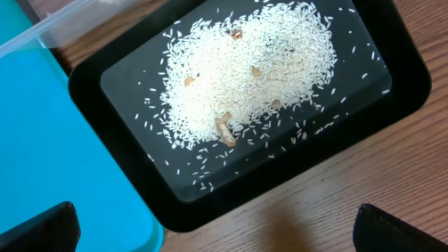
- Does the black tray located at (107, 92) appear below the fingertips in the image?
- no
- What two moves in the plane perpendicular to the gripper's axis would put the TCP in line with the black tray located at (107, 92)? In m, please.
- left by 0.112 m, down by 0.033 m
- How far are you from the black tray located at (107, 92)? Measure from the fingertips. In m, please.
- roughly 0.238 m
